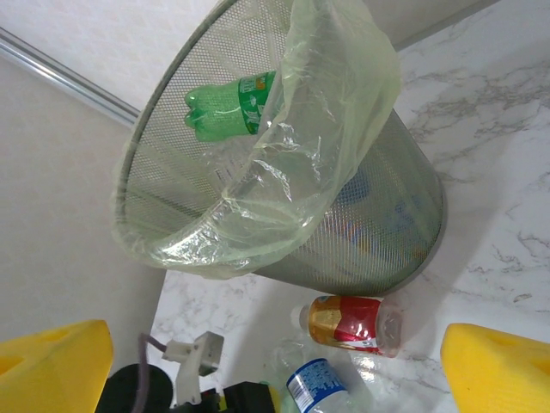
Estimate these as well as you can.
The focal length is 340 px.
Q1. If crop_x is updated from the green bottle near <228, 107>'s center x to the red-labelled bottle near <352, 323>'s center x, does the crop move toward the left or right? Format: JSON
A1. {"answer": "right"}

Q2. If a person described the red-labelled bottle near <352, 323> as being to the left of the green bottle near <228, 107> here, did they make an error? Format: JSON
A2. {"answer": "yes"}

